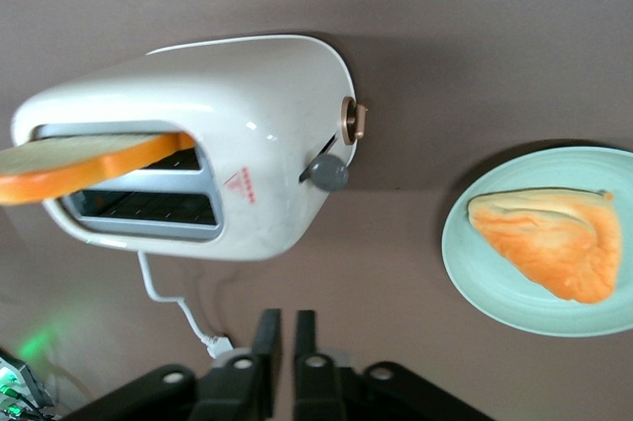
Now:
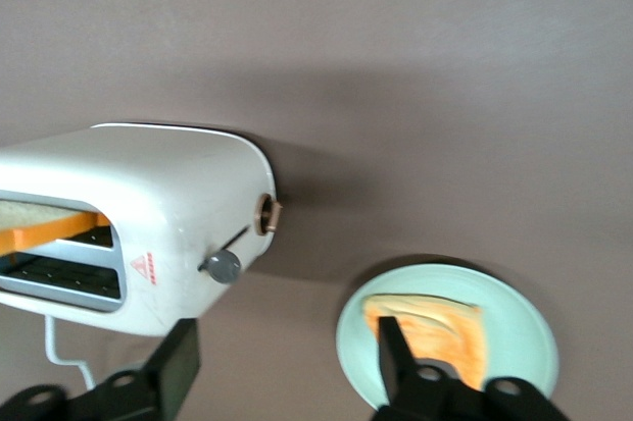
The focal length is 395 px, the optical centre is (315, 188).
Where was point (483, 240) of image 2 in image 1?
[615, 112]
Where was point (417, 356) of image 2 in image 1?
[541, 255]
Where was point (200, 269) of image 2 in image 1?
[301, 180]
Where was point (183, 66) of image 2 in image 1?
out of view
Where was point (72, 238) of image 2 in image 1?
[157, 165]
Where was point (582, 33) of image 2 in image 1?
out of view
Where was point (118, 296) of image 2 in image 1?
[214, 222]
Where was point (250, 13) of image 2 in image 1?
out of view
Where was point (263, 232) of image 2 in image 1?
[351, 141]
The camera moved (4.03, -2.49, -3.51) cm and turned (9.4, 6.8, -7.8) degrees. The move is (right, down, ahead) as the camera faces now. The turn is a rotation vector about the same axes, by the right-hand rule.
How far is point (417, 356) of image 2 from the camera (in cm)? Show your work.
Same point in image 1: (541, 255)
Lens distortion: small
Corrected for the turn = (541, 255) rotated by (-9.4, -6.8, 7.8) degrees = (476, 345)
Disparity in x = 476 - 417 = 59 px
Pixels from centre = 476 - 315 = 161 px
Depth = (focal length × move right - pixels from centre × move ahead) / disparity = (395 × 4.03 - 161 × (-3.51)) / 59 = (1591.85 - (-565.11)) / 59 = 2156.96 / 59 = 36.6 cm
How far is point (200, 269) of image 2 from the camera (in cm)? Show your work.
Same point in image 1: (301, 180)
Lens distortion: small
Corrected for the turn = (301, 180) rotated by (-9.4, -6.8, 7.8) degrees = (250, 240)
Disparity in x = 250 - 200 = 50 px
Pixels from centre = 250 - 315 = -65 px
Depth = (focal length × move right - pixels from centre × move ahead) / disparity = (395 × 4.03 - (-65) × (-3.51)) / 50 = (1591.85 - 228.15) / 50 = 1363.7 / 50 = 27.3 cm
